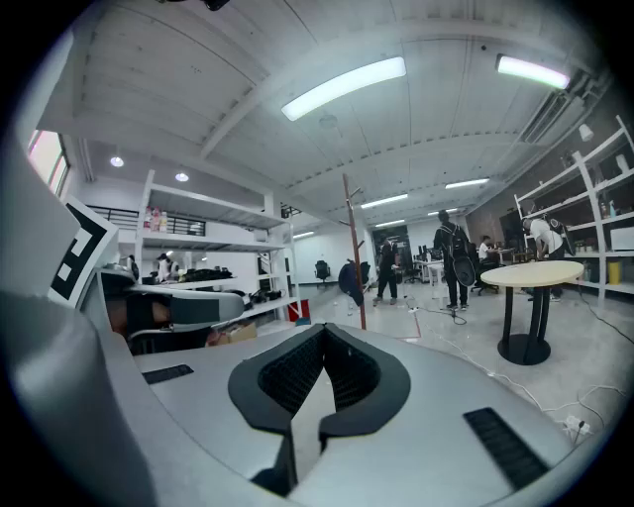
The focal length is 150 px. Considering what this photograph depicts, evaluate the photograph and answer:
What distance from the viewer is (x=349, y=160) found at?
2.466m

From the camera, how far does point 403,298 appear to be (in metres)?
3.316

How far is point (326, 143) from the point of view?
1.990 metres

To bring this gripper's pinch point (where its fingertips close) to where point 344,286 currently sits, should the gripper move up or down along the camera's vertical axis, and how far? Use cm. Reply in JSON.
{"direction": "down", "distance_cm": 16.5}

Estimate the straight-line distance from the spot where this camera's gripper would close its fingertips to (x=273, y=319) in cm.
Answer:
282.6

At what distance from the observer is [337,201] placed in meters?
4.260

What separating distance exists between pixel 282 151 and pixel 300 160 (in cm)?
39.1

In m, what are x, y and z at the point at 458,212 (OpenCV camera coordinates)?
(4.587, -1.363, 3.942)

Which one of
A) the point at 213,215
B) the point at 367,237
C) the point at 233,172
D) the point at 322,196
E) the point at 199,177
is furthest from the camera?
the point at 367,237

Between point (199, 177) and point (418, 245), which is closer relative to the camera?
point (199, 177)

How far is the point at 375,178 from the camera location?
3127mm

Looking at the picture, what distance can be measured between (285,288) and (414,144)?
340.7 cm

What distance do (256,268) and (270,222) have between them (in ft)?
9.005

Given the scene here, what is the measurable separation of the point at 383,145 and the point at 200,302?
9.478ft

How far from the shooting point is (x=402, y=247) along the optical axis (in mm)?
5287

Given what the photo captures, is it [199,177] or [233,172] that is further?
[199,177]

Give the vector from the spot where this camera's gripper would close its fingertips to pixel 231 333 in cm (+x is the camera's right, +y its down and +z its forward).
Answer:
(-93.8, 78.3, 119.2)

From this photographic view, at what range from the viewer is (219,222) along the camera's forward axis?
1.834 m

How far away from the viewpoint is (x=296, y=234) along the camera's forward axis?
19.900ft

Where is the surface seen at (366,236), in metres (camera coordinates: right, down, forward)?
(1.630, -0.617, 5.458)

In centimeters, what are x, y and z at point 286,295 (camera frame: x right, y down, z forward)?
(-62.5, 75.3, 251.8)

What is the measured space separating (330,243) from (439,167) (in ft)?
13.801

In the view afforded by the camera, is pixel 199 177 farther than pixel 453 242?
Yes

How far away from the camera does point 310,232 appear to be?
19.479 feet

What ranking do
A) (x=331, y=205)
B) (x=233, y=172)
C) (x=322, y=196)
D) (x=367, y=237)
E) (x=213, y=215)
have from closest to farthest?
1. (x=213, y=215)
2. (x=233, y=172)
3. (x=322, y=196)
4. (x=331, y=205)
5. (x=367, y=237)

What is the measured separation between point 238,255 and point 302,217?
2735 mm

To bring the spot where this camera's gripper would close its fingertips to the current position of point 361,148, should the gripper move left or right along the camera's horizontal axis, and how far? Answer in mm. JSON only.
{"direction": "right", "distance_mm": 642}
